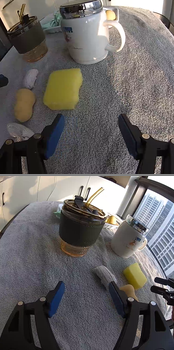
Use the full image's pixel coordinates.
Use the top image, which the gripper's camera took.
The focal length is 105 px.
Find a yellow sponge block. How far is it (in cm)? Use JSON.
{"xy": [63, 89], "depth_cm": 15.5}
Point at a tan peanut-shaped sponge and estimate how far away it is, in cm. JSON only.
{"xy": [24, 105], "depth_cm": 14.7}
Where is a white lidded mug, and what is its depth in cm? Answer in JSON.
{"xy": [89, 35], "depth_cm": 15.5}
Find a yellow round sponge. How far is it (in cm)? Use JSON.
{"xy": [110, 14], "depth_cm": 26.6}
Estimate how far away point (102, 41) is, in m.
0.17
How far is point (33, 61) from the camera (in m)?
0.25
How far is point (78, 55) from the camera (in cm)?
19.1
